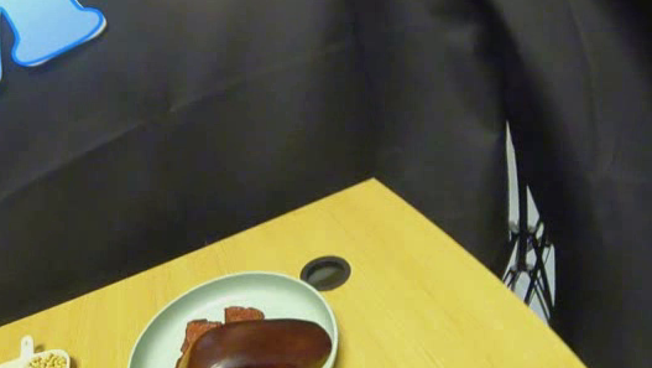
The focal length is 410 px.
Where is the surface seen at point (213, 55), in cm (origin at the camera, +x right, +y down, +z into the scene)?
(-13.9, -20.5, 50.9)

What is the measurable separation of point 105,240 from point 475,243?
0.627 m

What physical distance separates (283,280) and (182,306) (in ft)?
0.364

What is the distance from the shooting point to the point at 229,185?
569 millimetres

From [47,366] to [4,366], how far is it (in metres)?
0.084

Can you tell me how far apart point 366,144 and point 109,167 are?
0.384m

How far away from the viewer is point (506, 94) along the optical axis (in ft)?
1.833

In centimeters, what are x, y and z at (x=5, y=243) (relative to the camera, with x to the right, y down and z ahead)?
(-47.2, 8.7, 44.5)

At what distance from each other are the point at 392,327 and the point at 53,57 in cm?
54.5

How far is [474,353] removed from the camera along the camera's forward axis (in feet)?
0.923

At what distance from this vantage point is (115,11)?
44.2cm

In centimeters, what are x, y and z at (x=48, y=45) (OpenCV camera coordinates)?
(-34.5, -23.6, 41.5)

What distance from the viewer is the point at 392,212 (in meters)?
0.472

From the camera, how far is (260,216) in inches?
23.59

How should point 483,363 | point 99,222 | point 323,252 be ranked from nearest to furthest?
point 483,363 < point 323,252 < point 99,222

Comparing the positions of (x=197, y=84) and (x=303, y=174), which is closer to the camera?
(x=197, y=84)

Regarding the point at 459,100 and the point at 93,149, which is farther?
the point at 459,100

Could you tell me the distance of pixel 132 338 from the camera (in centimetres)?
35.7

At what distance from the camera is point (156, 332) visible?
34.1 centimetres

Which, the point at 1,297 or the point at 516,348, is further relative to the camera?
the point at 1,297

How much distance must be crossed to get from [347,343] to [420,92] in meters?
0.419

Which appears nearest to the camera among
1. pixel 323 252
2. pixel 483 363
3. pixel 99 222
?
pixel 483 363

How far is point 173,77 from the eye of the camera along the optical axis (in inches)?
19.63
